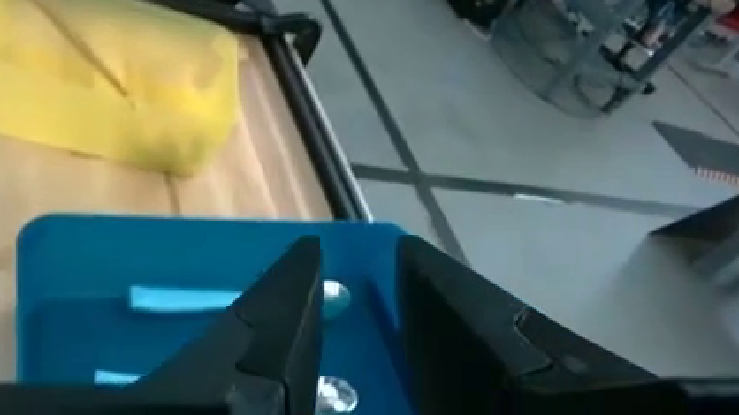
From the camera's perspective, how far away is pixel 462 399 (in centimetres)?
7.9

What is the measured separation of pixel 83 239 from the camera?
30.1cm

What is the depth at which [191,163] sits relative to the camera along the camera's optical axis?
0.427 meters

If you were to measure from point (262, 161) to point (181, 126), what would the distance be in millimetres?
103

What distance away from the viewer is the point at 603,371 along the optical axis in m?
0.065

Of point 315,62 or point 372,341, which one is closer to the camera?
point 372,341

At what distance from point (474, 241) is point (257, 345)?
2011 millimetres

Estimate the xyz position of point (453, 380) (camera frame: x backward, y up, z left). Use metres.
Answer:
(-0.082, -0.023, -0.011)

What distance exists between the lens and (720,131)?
427.8 cm

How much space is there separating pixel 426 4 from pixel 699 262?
193.2 cm

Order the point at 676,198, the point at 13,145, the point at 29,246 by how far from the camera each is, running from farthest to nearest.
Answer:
the point at 676,198, the point at 13,145, the point at 29,246

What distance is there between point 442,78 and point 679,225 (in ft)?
4.164

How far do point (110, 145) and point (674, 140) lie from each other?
12.953 ft

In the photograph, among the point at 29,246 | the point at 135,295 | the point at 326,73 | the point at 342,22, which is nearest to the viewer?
the point at 29,246

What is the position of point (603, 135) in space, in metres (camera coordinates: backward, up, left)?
(-3.247, 0.403, -1.274)

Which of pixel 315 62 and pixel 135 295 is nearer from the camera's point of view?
pixel 135 295

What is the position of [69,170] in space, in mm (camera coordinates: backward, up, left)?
(-386, 26, 211)

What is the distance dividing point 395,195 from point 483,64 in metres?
1.470

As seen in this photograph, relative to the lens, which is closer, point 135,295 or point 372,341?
point 135,295

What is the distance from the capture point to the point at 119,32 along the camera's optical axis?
1.443 feet

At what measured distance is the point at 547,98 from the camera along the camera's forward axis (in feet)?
10.616

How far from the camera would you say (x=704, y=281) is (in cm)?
267.3

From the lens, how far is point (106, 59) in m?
0.450
